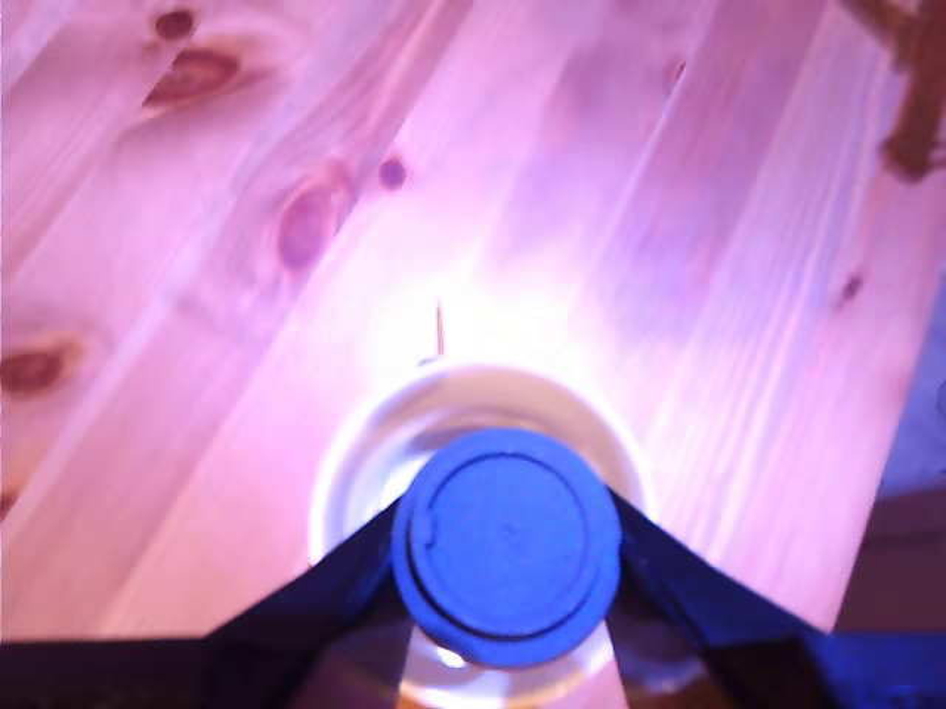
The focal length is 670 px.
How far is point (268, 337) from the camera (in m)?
0.244
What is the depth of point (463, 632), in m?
0.093
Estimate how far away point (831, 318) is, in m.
0.264
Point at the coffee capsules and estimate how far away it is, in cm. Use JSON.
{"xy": [507, 545], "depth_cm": 9.7}
